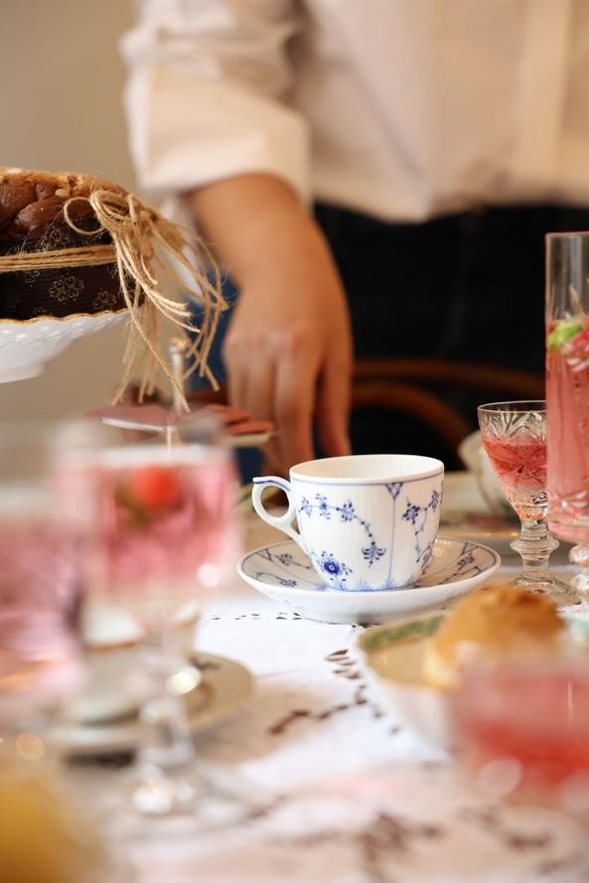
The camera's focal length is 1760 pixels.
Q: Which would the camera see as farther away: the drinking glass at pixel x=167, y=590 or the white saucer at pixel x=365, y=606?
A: the white saucer
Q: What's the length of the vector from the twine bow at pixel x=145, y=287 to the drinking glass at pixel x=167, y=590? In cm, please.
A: 28 centimetres
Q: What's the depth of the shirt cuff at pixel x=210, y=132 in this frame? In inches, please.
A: 59 inches
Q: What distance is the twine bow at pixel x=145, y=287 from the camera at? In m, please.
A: 0.93 metres
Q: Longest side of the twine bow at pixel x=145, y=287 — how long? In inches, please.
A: 5 inches
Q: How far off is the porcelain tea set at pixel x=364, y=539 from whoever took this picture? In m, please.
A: 0.89 metres
